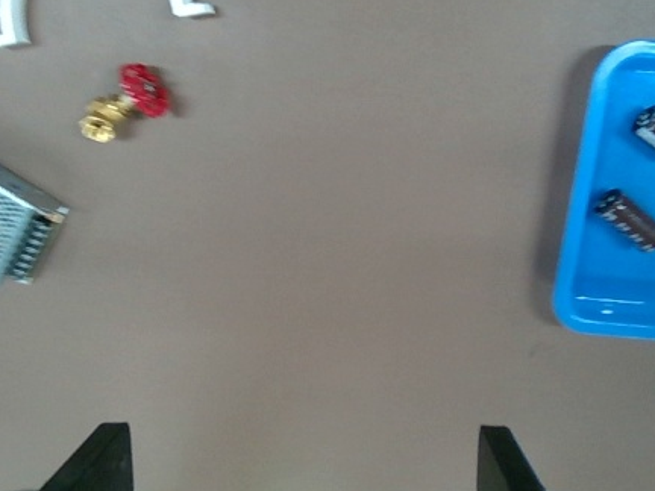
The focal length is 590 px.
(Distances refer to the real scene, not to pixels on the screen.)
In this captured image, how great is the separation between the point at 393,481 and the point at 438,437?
74 mm

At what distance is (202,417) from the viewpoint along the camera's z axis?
2.096ft

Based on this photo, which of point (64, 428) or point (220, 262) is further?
point (64, 428)

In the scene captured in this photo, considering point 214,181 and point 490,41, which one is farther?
point 214,181

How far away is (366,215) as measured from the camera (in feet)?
1.840

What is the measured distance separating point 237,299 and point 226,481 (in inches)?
8.68

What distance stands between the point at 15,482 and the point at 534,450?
584mm

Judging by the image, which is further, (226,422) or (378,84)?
(226,422)

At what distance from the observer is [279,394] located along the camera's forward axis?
62.4cm

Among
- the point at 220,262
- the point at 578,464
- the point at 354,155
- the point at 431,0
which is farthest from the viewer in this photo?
the point at 578,464

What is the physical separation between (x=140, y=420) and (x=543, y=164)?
1.624 ft

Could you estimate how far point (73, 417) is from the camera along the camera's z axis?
651mm

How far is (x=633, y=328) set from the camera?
1.780 ft

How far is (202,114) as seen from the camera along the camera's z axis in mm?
543

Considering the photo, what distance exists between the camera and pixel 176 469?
66.1cm

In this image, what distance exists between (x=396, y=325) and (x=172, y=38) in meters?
0.344

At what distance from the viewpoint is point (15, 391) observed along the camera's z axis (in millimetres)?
647

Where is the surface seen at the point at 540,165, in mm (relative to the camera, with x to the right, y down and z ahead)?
(197, -74, 535)

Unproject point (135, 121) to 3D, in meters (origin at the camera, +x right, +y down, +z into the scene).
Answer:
(-0.179, -0.115, 0.549)

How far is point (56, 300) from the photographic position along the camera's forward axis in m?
0.611

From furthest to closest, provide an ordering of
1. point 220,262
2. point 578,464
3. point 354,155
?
1. point 578,464
2. point 220,262
3. point 354,155

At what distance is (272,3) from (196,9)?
0.066 metres

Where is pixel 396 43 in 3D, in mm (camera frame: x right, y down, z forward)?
(61, -178, 512)
